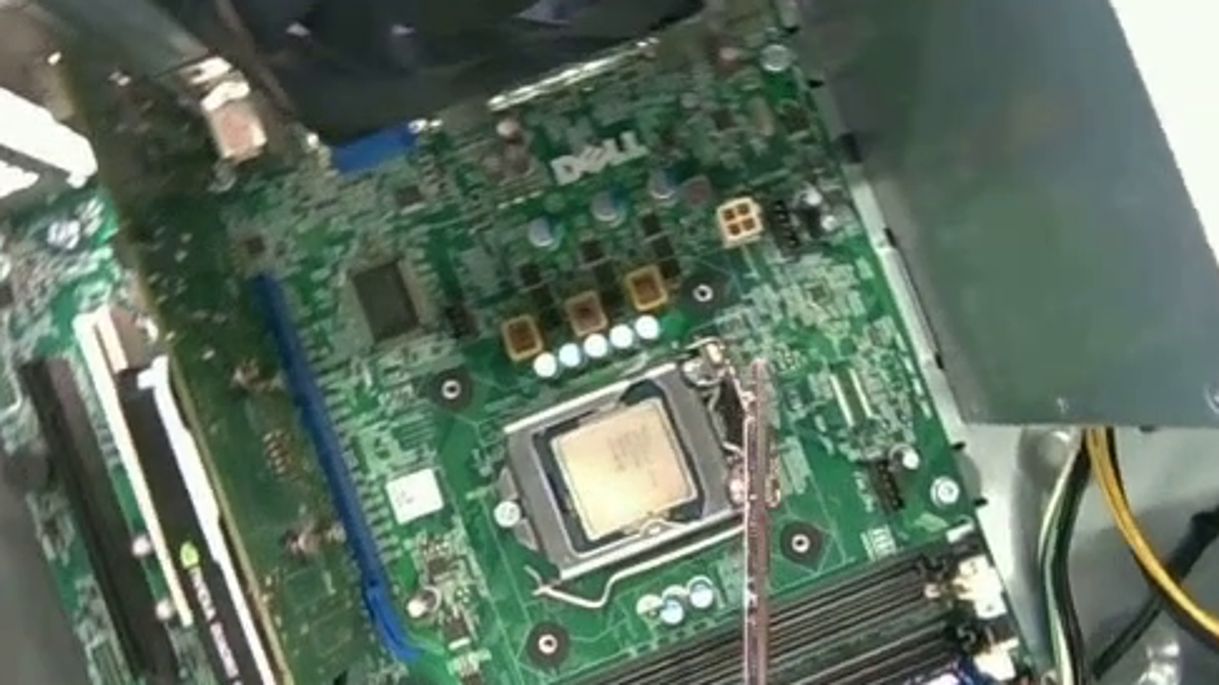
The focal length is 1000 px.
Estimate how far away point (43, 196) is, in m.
0.272
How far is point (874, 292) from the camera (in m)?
0.283
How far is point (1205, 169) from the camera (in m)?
0.142
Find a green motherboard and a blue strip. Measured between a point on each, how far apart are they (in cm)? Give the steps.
Green motherboard: at (395, 407), depth ~ 27.6 cm
Blue strip: at (267, 292), depth ~ 26.8 cm
Gap across the image ~ 4.5 cm
Depth gap = 27.6 - 26.8 = 0.8 cm
Straight-line distance = sqrt(gap across the image**2 + depth gap**2) = sqrt(4.5**2 + 0.8**2) = 4.6 cm
